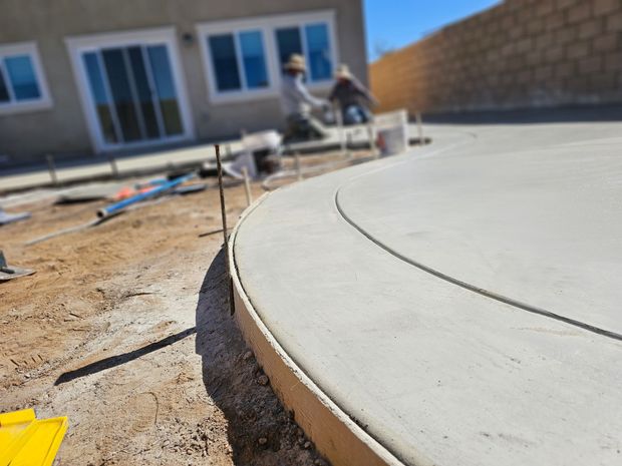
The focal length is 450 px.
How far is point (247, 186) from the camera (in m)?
3.676
